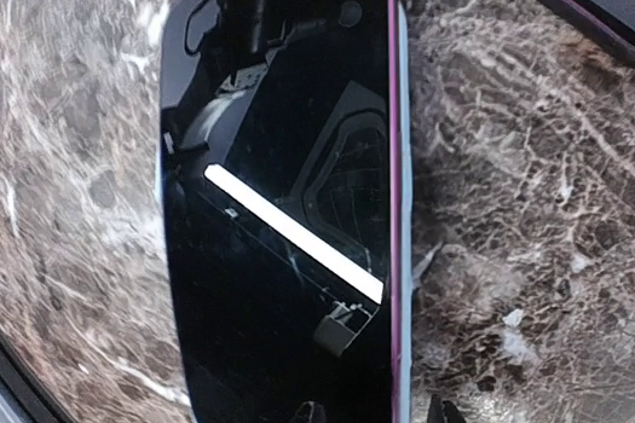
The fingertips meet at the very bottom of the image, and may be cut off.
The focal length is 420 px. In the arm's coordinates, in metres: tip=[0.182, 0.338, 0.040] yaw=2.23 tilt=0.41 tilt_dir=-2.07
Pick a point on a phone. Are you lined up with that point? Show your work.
Phone: at (286, 151)
Where the gripper would land: (384, 399)
Error right in the picture ≈ -0.024 m
Error up in the picture ≈ 0.067 m
Picture right, in the arm's axes = (cos(yaw), sin(yaw)) = (cos(2.23), sin(2.23)) = (-0.612, 0.790)
Picture up, in the arm's axes = (-sin(yaw), cos(yaw)) = (-0.790, -0.612)
Move = error right · picture right + error up · picture up = -0.024 · (-0.612, 0.790) + 0.067 · (-0.790, -0.612) = (-0.038, -0.060) m
New position = tip + move = (0.182, 0.338) + (-0.038, -0.060) = (0.144, 0.278) m
Distance to move = √((-0.038)² + (-0.060)²) = 0.071 m
Lined up (within 0.02 m)? 0.071 ≥ 0.02, so no
